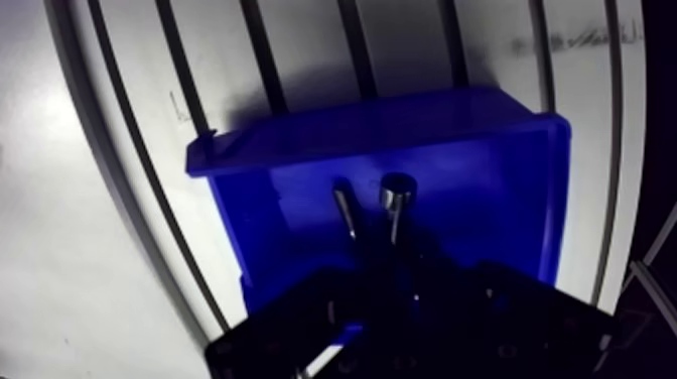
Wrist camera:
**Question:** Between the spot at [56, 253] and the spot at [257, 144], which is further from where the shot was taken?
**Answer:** spot at [56, 253]

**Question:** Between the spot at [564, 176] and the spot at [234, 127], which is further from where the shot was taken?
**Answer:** spot at [234, 127]

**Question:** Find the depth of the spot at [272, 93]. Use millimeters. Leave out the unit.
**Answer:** 211

